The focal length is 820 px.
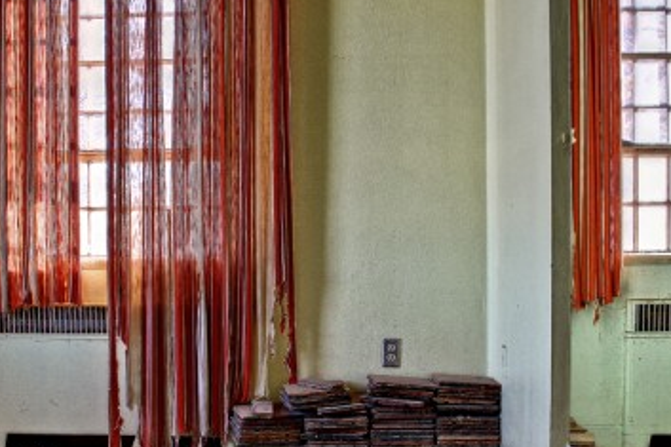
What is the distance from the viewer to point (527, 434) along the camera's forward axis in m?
3.53

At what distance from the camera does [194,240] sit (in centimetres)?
425

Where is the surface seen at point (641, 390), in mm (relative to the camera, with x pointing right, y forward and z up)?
(1629, 4455, -893)

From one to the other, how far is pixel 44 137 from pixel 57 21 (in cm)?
61

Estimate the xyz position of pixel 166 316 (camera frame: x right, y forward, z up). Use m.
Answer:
(-0.89, 4.29, -0.49)

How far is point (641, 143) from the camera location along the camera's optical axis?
4.57 m

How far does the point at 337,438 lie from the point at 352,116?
167 cm

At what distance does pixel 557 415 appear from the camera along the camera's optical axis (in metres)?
3.15

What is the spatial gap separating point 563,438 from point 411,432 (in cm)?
112

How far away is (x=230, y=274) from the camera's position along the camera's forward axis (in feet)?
14.0

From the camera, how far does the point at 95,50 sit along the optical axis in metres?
4.38

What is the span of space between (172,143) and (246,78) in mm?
510

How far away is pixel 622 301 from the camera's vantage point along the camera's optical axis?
14.7ft

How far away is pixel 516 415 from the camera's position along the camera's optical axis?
3769mm

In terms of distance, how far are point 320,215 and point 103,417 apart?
1595 mm

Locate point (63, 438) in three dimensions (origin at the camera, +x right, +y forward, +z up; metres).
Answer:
(-1.49, 4.45, -1.18)

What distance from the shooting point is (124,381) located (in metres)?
4.33

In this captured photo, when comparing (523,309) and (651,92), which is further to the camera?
(651,92)

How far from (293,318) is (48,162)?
1531mm

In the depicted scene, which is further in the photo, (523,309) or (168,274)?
(168,274)
